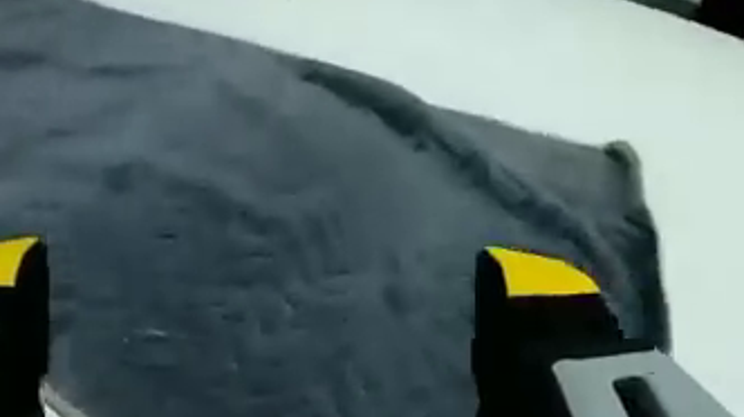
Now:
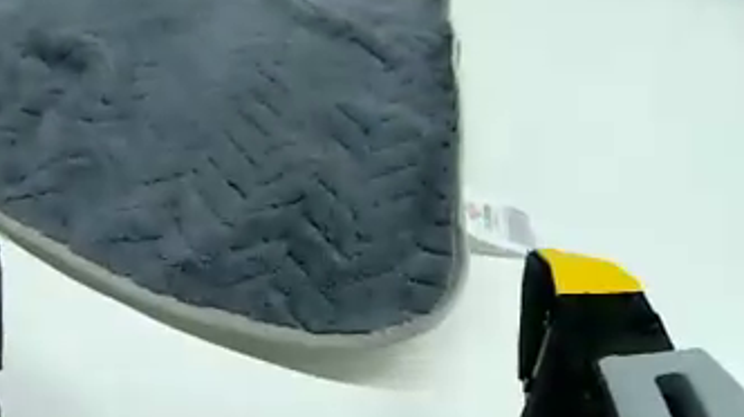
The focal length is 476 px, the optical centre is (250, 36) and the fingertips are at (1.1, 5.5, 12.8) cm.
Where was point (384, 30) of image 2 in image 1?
[585, 217]
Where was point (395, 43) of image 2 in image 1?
[599, 238]
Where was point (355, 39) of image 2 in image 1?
[567, 232]
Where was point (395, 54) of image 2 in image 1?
[601, 255]
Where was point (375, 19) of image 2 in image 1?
[568, 198]
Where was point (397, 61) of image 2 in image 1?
[604, 264]
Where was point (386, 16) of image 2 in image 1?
[577, 194]
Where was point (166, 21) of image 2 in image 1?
[333, 182]
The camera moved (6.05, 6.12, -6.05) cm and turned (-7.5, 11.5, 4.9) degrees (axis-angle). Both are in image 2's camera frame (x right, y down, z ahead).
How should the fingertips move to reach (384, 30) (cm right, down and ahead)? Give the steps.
Match in image 1: (585, 217)
Lens distortion: too large to triangulate
Depth by eye ≈ 31.4 cm
Right of the camera ≈ 9.1 cm
Down from the camera ≈ -0.4 cm
From the fingertips = (right, down, depth) - fingertips = (9.1, -0.4, 31.4) - (1.1, 5.5, 12.8) = (8.0, -5.9, 18.6) cm
Between the fingers? no
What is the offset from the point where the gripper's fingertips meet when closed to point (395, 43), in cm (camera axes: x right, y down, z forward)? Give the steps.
Match in image 1: (599, 238)
Lens distortion: too large to triangulate
Depth by eye ≈ 29.8 cm
Right of the camera ≈ 9.4 cm
Down from the camera ≈ 0.4 cm
From the fingertips = (right, down, depth) - fingertips = (9.4, 0.4, 29.8) - (1.1, 5.5, 12.8) = (8.3, -5.1, 17.0) cm
Between the fingers? no
